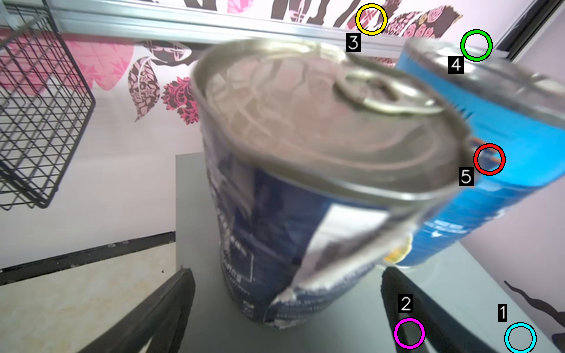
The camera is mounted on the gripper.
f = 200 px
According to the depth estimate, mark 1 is 12.1 cm from the camera.
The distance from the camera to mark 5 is 7.5 cm.
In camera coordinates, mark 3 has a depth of 34.1 cm.
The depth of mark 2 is 7.7 cm.
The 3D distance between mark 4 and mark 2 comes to 66.4 cm.
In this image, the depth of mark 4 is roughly 47.5 cm.
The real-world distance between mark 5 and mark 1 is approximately 12.9 cm.
